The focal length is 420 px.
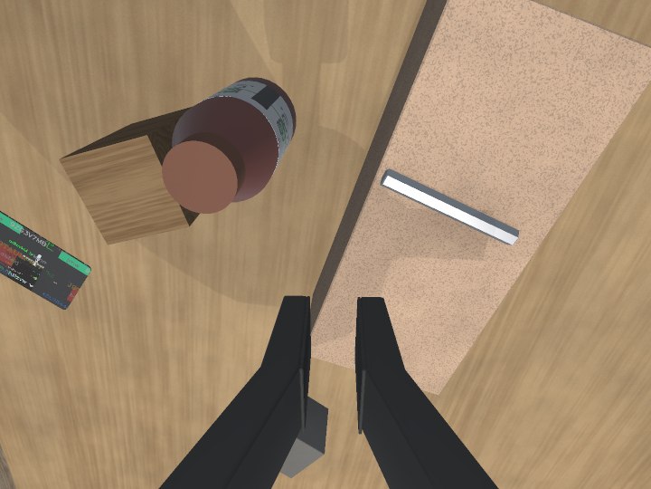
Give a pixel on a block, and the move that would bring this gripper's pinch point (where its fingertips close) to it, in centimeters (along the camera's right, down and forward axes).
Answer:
(129,180), offset (-9.6, -5.1, 9.9)

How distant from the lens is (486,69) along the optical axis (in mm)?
176

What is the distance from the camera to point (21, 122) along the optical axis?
0.271 metres

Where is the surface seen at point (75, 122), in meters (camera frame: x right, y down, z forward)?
(-0.158, -0.077, 0.268)

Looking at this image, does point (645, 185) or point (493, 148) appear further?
point (645, 185)

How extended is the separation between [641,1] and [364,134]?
0.153 meters

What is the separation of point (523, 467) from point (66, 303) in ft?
1.397

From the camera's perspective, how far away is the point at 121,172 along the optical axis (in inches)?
8.00

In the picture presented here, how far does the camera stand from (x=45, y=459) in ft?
1.463

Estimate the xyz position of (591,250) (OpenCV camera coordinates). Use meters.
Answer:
(0.178, 0.004, 0.283)

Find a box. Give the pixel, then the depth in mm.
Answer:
(484, 146), 192 mm

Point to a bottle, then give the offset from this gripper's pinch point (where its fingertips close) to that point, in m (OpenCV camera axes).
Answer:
(229,145), offset (-0.040, -0.060, 0.063)

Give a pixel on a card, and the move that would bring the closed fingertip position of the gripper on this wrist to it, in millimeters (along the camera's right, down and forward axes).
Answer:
(39, 263), offset (-219, -6, 217)

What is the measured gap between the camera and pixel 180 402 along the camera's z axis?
38.7 centimetres

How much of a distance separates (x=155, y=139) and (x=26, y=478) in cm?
47.5

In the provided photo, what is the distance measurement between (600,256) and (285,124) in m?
0.227

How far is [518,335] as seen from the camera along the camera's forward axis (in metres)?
0.322

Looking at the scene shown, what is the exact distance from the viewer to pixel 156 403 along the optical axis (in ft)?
1.280

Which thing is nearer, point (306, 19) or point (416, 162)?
point (416, 162)

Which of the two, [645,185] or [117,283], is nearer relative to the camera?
[645,185]

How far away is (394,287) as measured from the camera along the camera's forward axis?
9.12 inches
